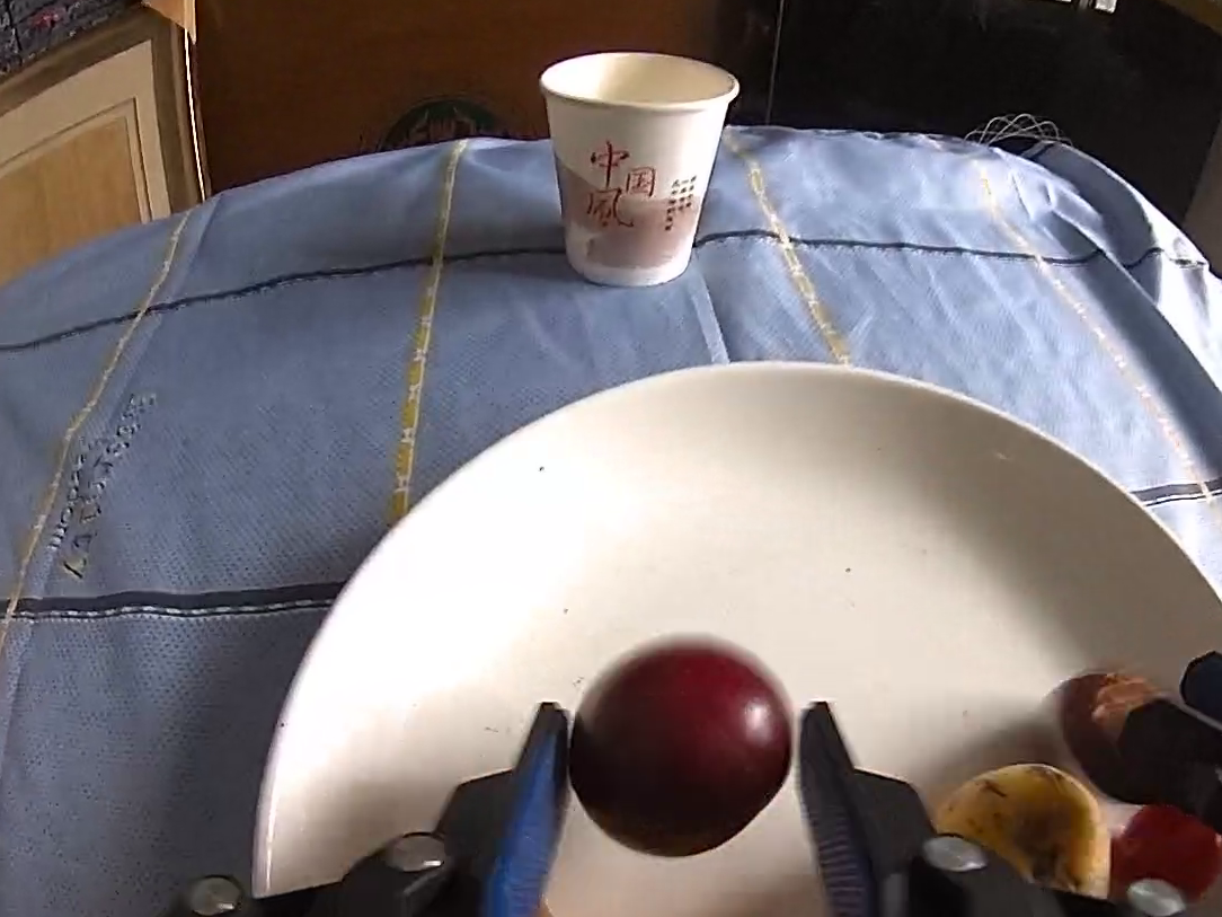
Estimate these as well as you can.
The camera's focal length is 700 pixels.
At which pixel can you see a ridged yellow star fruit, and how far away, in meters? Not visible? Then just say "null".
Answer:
null
Point to a brown fruit, then give the depth in meters. Not visible? Then just say "null".
Answer:
1091,705, 0.145 meters
Give the pixel coordinates of the mottled yellow fruit. Not visible? Then just say "null".
Answer:
1030,819
Is a dark red plum in the frame? Answer yes or no.
Answer:
yes
Find a paper cup. Give the pixel, then the depth in meters. Not visible? Then just say "null".
Answer:
637,168, 0.220 meters
